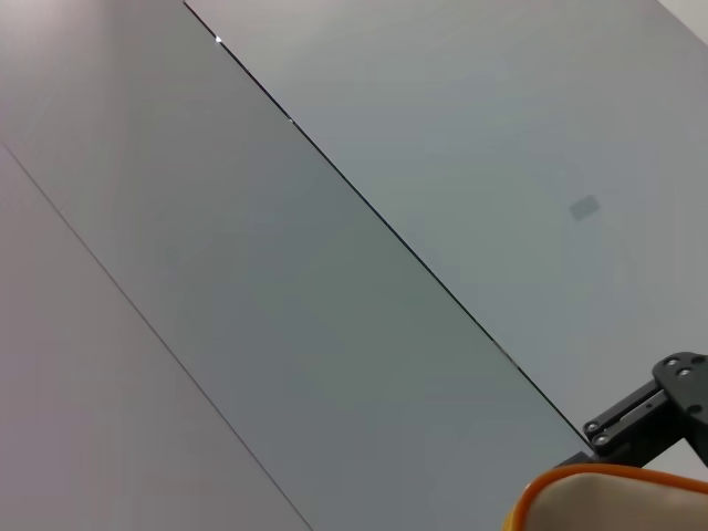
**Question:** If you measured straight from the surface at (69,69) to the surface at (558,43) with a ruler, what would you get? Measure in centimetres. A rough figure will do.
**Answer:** Approx. 48 centimetres.

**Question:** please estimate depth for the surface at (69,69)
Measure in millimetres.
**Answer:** Approx. 636 millimetres.

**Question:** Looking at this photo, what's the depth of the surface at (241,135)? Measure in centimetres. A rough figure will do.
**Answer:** Approx. 70 centimetres.

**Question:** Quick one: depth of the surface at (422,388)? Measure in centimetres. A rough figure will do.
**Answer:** Approx. 68 centimetres.

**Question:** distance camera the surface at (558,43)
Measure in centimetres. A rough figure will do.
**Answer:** Approx. 68 centimetres.

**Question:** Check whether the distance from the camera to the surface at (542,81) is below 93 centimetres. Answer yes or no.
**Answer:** Yes.

